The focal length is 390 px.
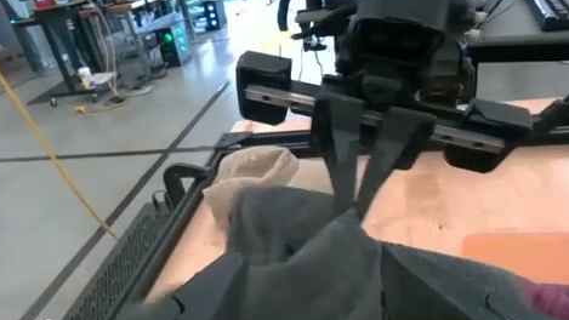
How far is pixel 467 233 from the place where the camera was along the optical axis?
0.455 m

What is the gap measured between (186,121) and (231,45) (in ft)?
7.635

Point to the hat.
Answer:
(296, 267)

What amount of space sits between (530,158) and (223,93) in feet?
11.548

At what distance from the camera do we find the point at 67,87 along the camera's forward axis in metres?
4.591

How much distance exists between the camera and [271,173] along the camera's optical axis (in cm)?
52.9

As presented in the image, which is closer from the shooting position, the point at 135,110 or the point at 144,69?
the point at 135,110

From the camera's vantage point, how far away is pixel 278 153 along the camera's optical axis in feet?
1.848

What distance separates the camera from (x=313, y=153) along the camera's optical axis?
2.197 feet

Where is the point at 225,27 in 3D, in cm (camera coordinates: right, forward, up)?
(-89.5, 599.7, 197.8)

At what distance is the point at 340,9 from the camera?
103.5cm

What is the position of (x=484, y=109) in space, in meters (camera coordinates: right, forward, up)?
(0.120, 0.240, 0.030)

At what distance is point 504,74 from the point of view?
0.916 metres

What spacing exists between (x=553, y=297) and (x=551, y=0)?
97.7 centimetres

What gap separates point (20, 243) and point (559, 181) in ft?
8.175

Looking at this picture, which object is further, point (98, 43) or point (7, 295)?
point (98, 43)

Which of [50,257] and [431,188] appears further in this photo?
[50,257]

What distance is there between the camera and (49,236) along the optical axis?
2149 millimetres
